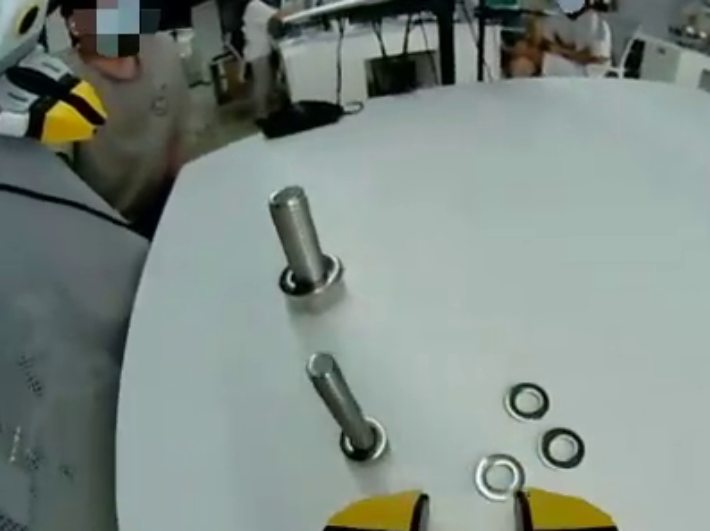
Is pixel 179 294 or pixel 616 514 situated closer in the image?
pixel 616 514

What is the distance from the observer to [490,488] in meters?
0.12

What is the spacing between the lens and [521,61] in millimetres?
1905

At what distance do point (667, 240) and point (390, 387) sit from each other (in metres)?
0.22

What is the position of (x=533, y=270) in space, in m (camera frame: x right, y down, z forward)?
(0.102, 0.001, 0.202)

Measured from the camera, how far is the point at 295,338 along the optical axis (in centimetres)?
20.1

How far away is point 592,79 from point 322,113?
544 millimetres

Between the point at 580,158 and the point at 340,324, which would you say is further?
the point at 580,158

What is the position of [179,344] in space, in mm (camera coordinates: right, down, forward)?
(-115, 44, 223)

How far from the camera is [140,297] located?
27.9 cm

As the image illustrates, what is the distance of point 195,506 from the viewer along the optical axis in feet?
0.45

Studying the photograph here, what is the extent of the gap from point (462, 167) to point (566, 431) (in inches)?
9.78

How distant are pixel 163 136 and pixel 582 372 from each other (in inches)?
38.07

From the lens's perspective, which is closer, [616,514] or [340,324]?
[616,514]

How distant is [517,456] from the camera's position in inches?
4.87

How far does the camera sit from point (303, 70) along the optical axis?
1867mm

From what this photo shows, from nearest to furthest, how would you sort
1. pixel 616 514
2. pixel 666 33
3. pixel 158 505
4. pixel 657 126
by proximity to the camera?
pixel 616 514 < pixel 158 505 < pixel 657 126 < pixel 666 33

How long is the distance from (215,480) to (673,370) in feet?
0.74

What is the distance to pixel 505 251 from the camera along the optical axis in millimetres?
220

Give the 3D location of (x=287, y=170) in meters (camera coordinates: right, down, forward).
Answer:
(-0.075, -0.100, 0.392)

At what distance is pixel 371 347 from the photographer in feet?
0.61

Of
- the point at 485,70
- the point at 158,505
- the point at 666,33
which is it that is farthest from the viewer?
the point at 666,33

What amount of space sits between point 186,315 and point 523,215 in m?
0.24
